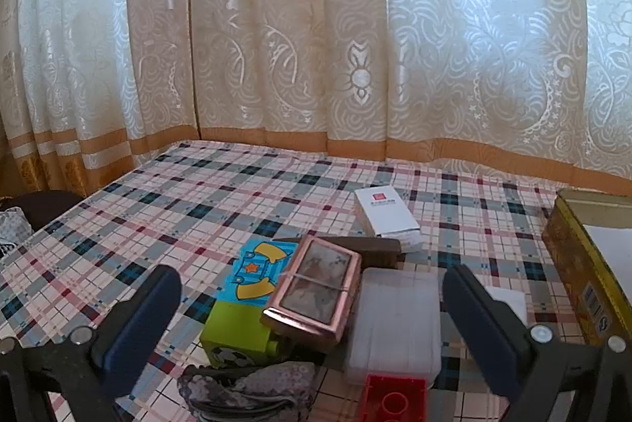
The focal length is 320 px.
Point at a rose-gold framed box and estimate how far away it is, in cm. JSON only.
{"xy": [320, 335], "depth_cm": 14.7}
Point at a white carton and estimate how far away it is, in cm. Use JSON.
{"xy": [384, 215], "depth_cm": 26.8}
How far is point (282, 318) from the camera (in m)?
0.15
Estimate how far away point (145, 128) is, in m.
0.52
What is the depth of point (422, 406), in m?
0.12
